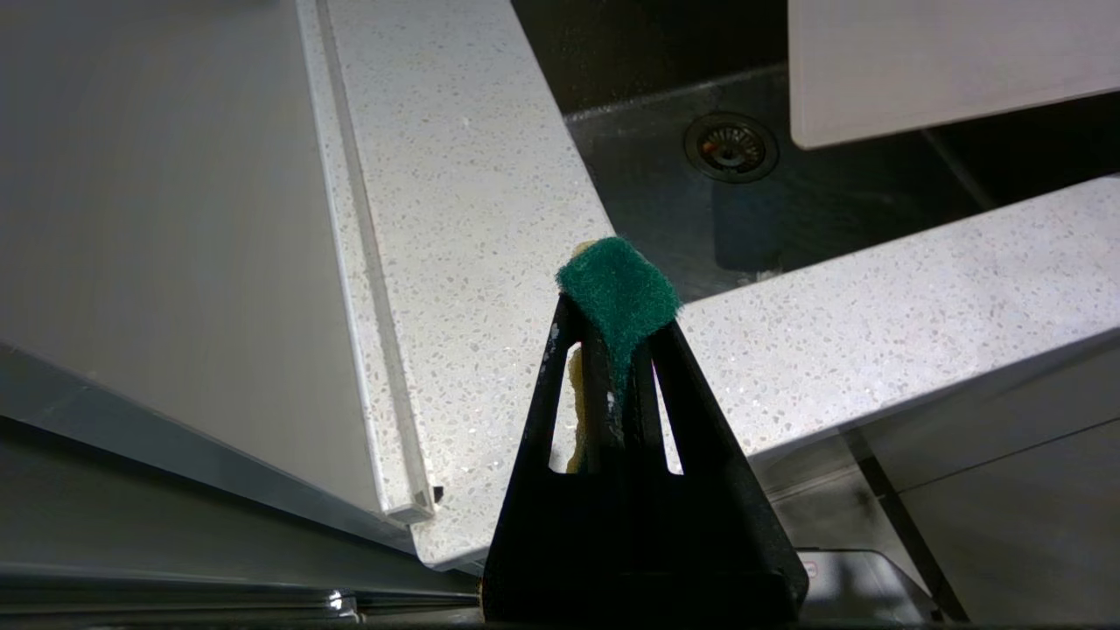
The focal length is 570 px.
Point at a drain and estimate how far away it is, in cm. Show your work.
Location: (729, 143)
Opposite edges: (685, 147), (776, 147)
Span in the image = 776 − 685 = 91 px
Physical span ≈ 11.5 cm
Depth = focal length × physical span / span in the image = 570 × 11.5 / 91 = 72.0 cm
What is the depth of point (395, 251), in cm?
38.0
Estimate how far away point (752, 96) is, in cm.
75.0
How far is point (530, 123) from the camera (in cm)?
43.5
